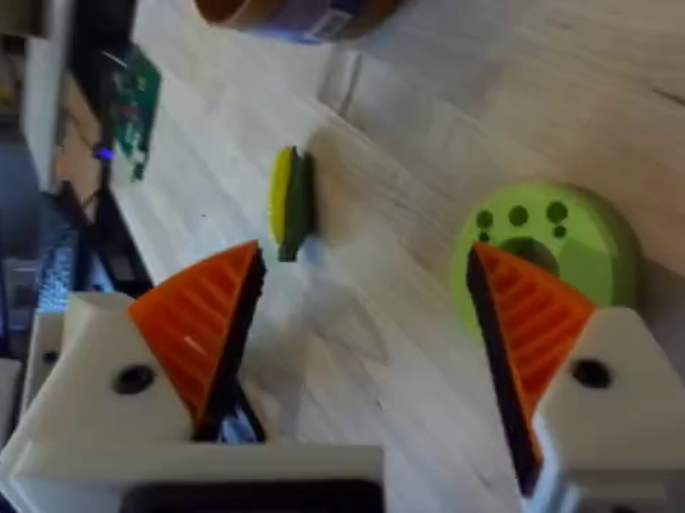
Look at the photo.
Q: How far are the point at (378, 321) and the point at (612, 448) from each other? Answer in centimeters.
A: about 23.0 centimeters
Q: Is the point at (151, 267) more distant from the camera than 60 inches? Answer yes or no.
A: no
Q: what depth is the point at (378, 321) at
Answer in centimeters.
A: about 35.7 centimeters
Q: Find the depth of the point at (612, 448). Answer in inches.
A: about 5.1 inches
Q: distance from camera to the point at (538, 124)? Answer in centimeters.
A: about 26.1 centimeters
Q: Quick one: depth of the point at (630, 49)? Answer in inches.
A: about 8.8 inches
